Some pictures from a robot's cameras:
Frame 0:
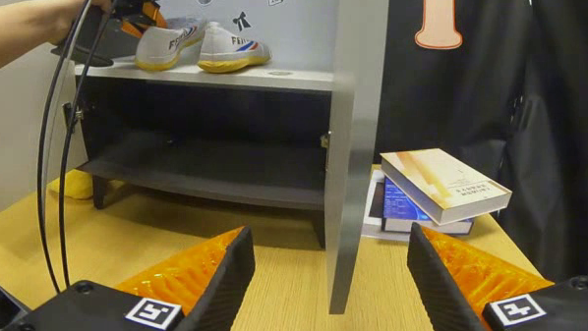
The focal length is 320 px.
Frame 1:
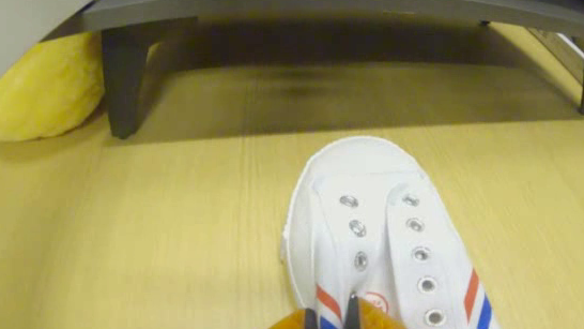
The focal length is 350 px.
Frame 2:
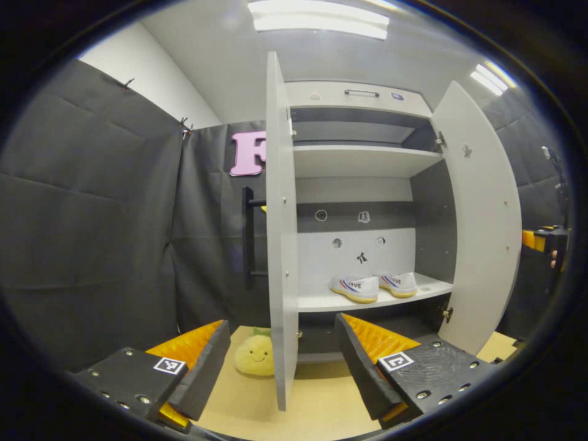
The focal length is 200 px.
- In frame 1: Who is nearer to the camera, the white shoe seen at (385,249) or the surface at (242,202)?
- the white shoe seen at (385,249)
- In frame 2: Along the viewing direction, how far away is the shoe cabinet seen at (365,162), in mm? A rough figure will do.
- about 618 mm
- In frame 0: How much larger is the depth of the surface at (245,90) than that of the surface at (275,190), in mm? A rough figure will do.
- about 173 mm
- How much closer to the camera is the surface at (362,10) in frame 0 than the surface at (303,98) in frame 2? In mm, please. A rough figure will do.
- 378 mm
